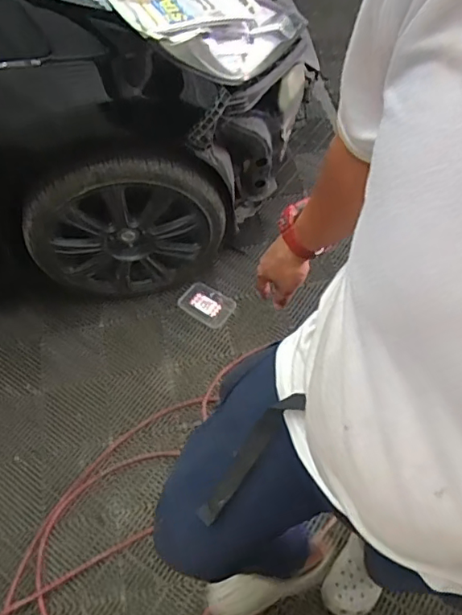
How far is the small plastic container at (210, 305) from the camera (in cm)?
177.1
